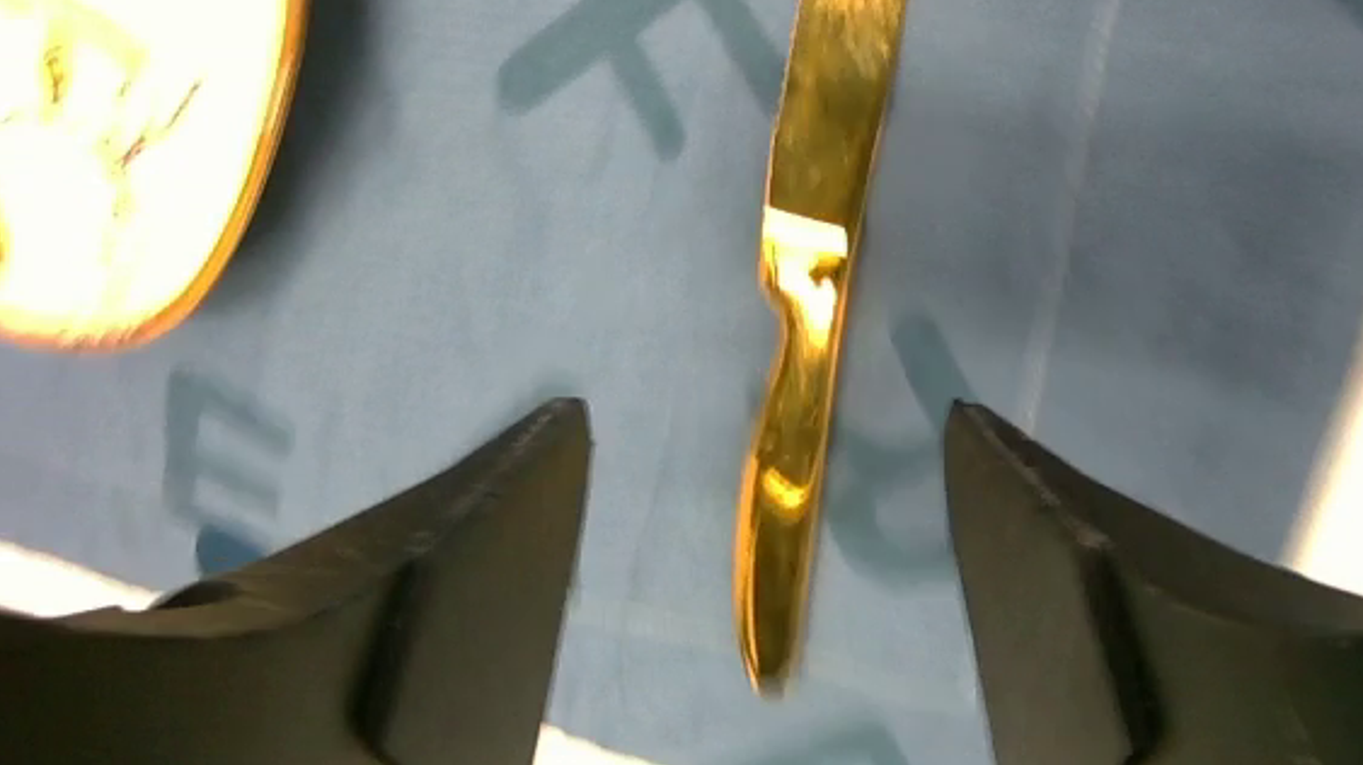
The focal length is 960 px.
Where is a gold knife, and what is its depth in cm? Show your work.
Location: (843, 59)
Opposite edges: (767, 186), (862, 202)
Span in pixels = sqrt((862 - 767)**2 + (202 - 186)**2) = 96 px
Real span ~ 1.8 cm
Depth = focal length * real span / span in pixels = 960 * 1.8 / 96 = 18.0 cm
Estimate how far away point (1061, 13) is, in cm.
15.5
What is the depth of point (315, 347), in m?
0.233
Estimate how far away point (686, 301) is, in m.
0.197
